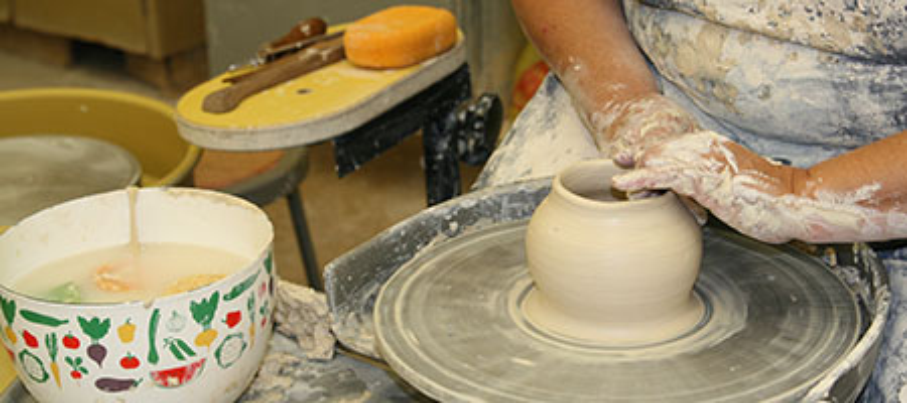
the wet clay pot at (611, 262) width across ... 0.14 m
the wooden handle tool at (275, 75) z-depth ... 1.82 m
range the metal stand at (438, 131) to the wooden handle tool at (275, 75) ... 0.19 m
